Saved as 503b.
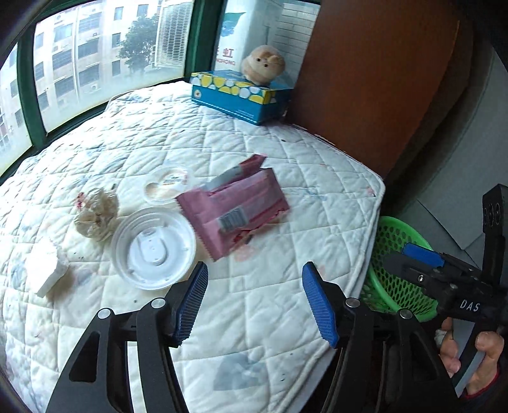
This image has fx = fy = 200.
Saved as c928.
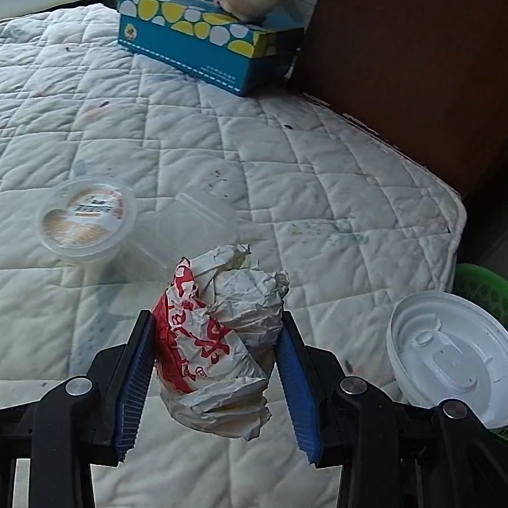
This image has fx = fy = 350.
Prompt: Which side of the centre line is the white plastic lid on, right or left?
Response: left

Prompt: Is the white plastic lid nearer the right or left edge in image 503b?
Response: left

